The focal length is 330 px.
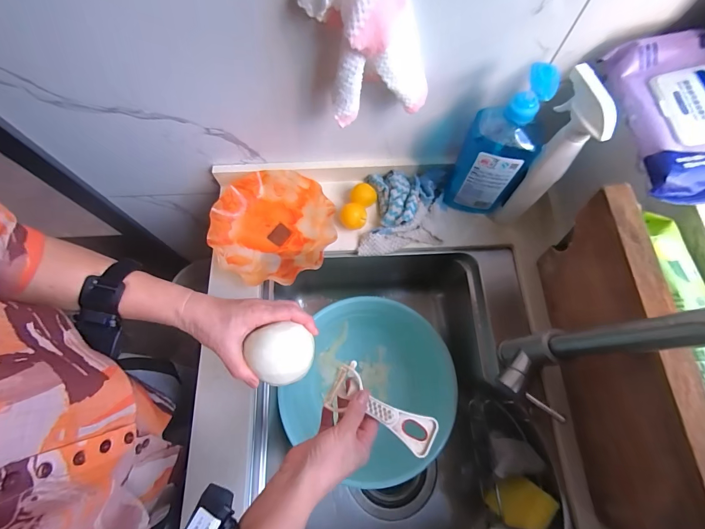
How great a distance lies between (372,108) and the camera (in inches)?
20.54

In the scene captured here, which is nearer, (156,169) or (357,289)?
(156,169)

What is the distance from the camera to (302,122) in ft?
1.86

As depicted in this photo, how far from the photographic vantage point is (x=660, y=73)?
0.38m

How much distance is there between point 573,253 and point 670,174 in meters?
0.13

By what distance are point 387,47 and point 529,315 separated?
0.48m

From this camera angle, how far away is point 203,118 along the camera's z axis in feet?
1.83

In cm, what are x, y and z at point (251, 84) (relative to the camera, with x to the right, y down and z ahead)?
(-15.6, -27.8, 50.6)

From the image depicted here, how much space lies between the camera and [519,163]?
46.7 centimetres

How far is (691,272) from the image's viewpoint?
330 millimetres

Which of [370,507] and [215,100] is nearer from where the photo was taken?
[215,100]

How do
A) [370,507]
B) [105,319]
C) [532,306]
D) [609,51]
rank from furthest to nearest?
[370,507], [532,306], [609,51], [105,319]

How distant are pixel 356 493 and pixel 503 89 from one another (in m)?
0.76

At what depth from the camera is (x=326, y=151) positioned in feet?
2.02

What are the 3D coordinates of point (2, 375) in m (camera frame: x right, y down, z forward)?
(-0.226, 0.072, 0.212)

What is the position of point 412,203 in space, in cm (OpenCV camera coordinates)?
(10.6, -10.6, 57.4)

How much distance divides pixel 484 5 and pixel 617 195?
10.21 inches

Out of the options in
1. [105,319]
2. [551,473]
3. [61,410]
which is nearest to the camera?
[61,410]

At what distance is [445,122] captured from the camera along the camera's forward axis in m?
0.53

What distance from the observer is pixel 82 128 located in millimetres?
512

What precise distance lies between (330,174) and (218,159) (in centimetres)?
20.2

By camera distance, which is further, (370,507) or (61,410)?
(370,507)

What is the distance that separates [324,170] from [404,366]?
0.42m
